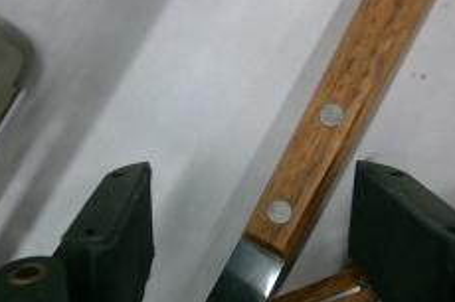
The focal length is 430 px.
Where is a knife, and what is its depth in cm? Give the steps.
Position in the image: (378, 34)
Edges: (286, 152), (333, 176)
Apparent size = sqrt((333 - 286)^2 + (176 - 152)^2) = 53 px
Real size ≈ 1.3 cm
Distance = focal length * real size / apparent size = 430 * 1.3 / 53 = 10.5 cm
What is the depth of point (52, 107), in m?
0.128
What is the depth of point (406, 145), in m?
0.119
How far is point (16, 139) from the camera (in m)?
0.128
